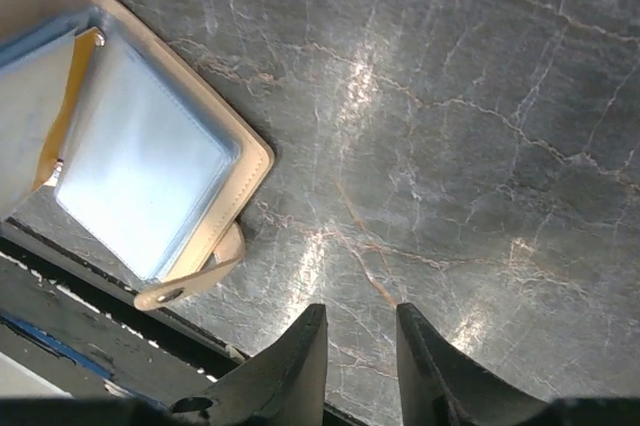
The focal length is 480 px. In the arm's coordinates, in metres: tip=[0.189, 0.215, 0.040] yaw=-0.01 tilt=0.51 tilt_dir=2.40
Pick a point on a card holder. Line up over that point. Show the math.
Card holder: pixel (78, 100)
Spot straight below the gripper: (399, 258)
Offset right in the image ≈ -0.133 m
Offset up in the image ≈ 0.048 m
Image right, in the arm's axes = (cos(yaw), sin(yaw)) = (cos(-0.01), sin(-0.01)) = (1.000, -0.010)
Image up, in the arm's axes = (-sin(yaw), cos(yaw)) = (0.010, 1.000)
Move = offset right × image right + offset up × image up = -0.133 × (1.000, -0.010) + 0.048 × (0.010, 1.000) = (-0.133, 0.049) m
New position = tip + move = (0.189, 0.215) + (-0.133, 0.049) = (0.056, 0.264) m
Distance to move = √((-0.133)² + 0.049²) = 0.142 m
Lined up before moving (within 0.02 m)? 0.142 ≥ 0.02, so no
